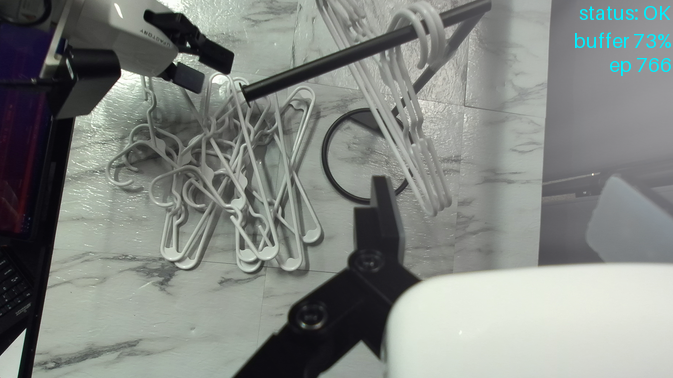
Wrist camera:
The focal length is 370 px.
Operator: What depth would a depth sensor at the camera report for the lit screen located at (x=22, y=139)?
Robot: about 562 millimeters
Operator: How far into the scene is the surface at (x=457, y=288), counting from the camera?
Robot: about 74 millimeters
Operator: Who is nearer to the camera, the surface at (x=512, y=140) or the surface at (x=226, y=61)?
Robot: the surface at (x=226, y=61)
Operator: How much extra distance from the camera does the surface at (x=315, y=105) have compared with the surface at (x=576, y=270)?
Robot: about 542 millimeters
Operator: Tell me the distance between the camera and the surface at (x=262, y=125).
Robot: about 597 millimeters
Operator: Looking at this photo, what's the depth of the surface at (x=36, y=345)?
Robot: about 530 millimeters
